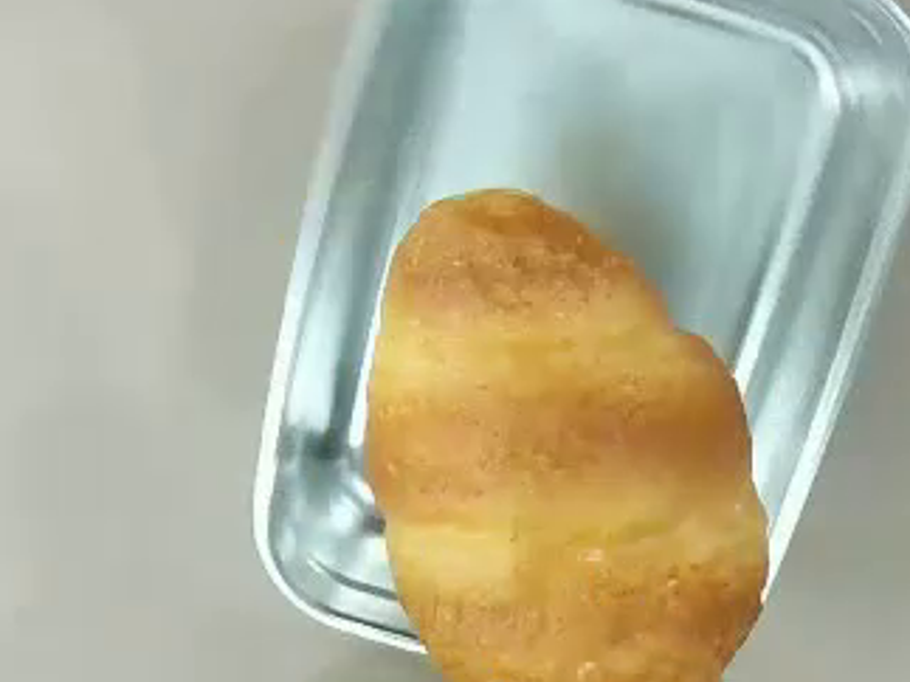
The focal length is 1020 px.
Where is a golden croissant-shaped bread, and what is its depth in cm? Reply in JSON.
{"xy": [562, 522], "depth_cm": 10.2}
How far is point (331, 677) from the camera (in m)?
0.32
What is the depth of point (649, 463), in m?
0.11
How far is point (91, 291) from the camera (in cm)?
28.1
